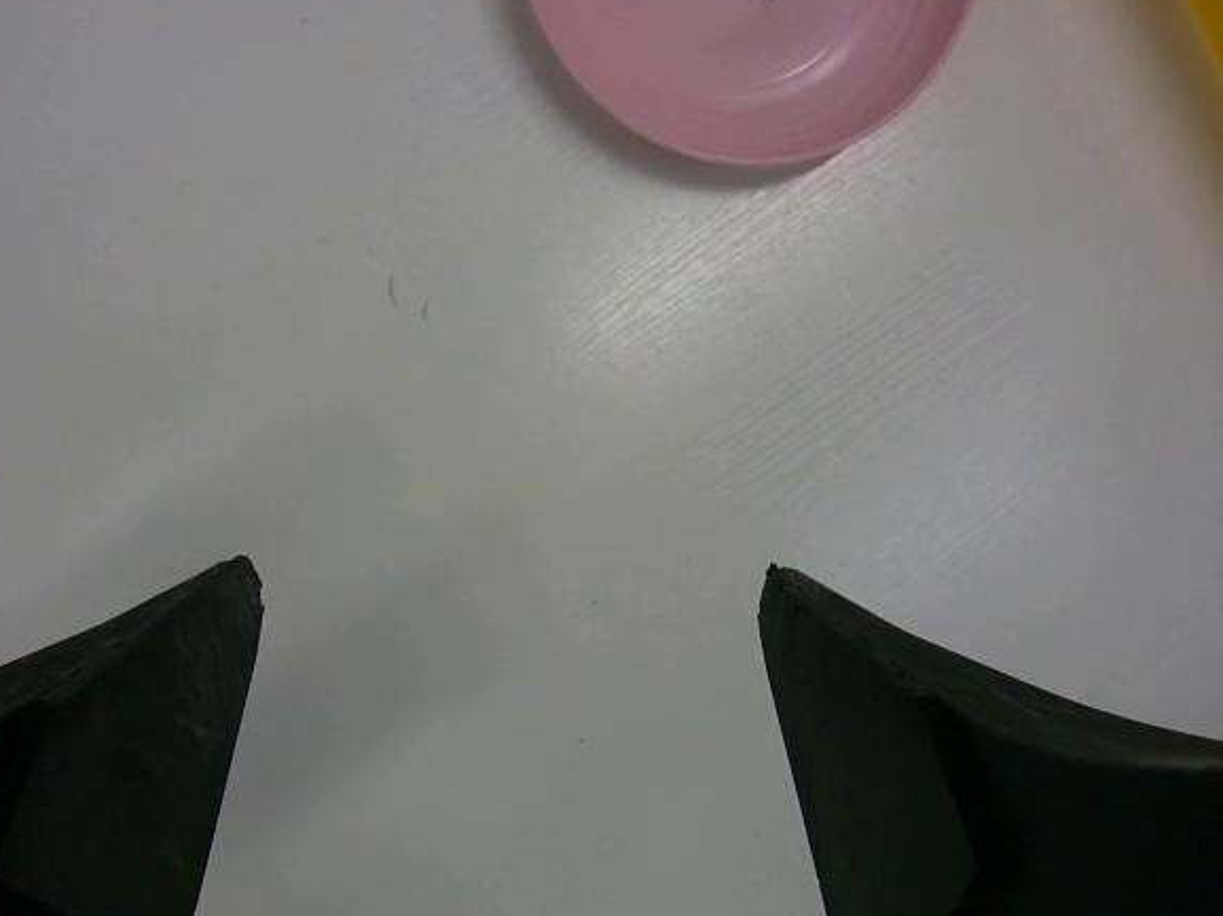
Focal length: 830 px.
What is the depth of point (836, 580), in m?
0.397
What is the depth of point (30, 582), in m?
0.367
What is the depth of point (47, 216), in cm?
35.0
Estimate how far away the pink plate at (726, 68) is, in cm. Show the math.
Actual size ≈ 15.7 cm
Edge pixels: (570, 69), (934, 69)
Apparent size = 934 - 570 = 364 px
Distance = focal length × actual size / apparent size = 830 × 15.7 / 364 = 35.8 cm
